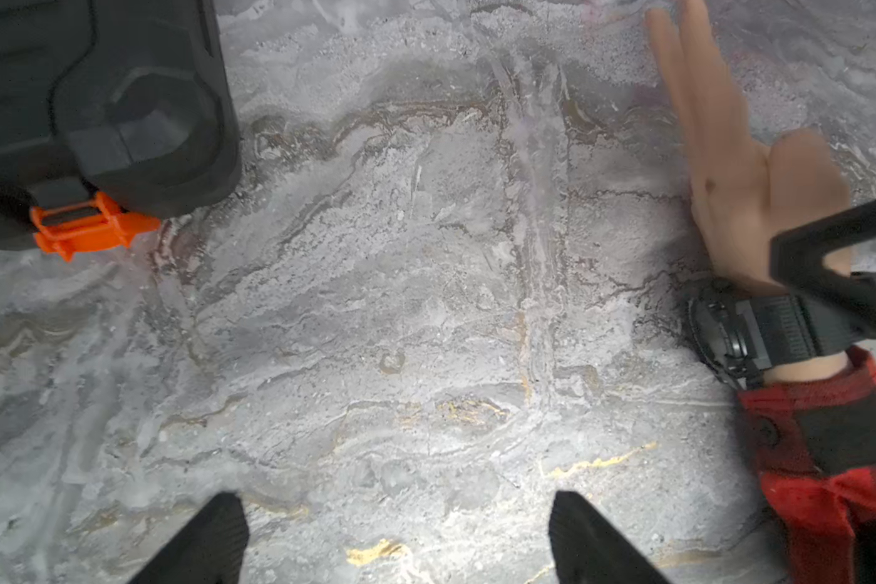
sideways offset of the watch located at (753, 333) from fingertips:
Right by 17 centimetres.
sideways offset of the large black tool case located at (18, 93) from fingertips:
Left by 14 centimetres.
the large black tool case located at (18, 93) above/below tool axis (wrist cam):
Up by 8 centimetres.
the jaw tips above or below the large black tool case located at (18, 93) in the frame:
Below.
